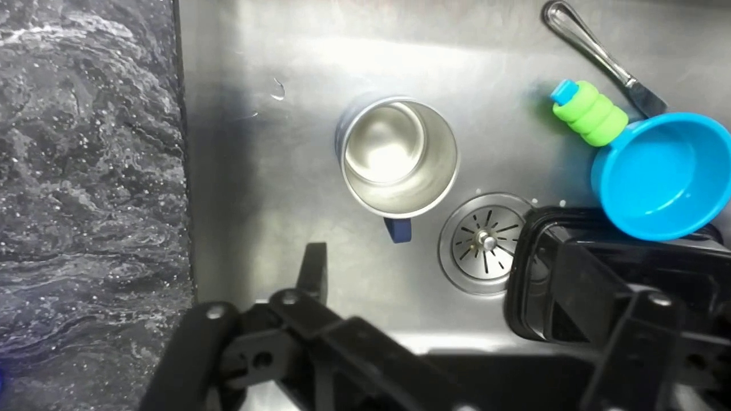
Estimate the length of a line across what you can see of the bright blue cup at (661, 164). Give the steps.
Real span ≈ 11.6 cm
Edges: (661, 115), (661, 240)
Span in the image = 240 - 115 = 125 px
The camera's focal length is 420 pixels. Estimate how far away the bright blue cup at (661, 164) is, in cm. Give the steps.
Distance = focal length * real span / span in the image = 420 * 11.6 / 125 = 39.0 cm
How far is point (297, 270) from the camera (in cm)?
42.1
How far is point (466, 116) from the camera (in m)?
0.389
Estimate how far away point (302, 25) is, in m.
0.353
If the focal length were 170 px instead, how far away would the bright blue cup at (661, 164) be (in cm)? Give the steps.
Distance = focal length * real span / span in the image = 170 * 11.6 / 125 = 15.8 cm
